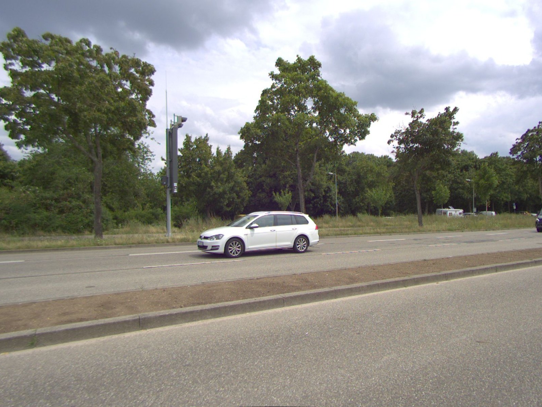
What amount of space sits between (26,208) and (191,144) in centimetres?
2135

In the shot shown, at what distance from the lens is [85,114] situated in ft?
42.9

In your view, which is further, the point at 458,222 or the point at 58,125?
the point at 458,222

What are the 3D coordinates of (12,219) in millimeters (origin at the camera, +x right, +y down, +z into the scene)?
(-14289, 867, 18691)

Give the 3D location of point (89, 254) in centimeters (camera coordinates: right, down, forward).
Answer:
(-618, 167, 1149)

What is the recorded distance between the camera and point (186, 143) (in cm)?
3780

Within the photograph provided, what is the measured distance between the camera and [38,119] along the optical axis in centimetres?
1652

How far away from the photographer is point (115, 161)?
24133 millimetres

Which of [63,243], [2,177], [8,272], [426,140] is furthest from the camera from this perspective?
[2,177]

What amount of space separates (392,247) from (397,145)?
55.3 ft

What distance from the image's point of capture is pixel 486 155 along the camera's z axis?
72.6m

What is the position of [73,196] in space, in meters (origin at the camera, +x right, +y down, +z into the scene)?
(-12.56, -0.42, 21.42)

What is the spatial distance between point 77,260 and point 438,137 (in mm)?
23416

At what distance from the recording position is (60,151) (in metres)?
22.5

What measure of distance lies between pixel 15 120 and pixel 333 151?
18752 mm

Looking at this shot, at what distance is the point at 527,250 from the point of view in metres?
10.3

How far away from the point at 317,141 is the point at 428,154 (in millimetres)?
11342

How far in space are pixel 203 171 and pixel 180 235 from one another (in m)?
20.5

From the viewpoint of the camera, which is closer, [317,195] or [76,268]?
[76,268]

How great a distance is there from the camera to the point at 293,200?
45.5 metres

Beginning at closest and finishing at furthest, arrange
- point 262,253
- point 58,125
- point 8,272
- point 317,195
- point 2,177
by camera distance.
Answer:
point 8,272 → point 262,253 → point 58,125 → point 2,177 → point 317,195

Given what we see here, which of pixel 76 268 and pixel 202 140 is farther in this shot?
pixel 202 140

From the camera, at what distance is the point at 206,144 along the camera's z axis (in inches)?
1490
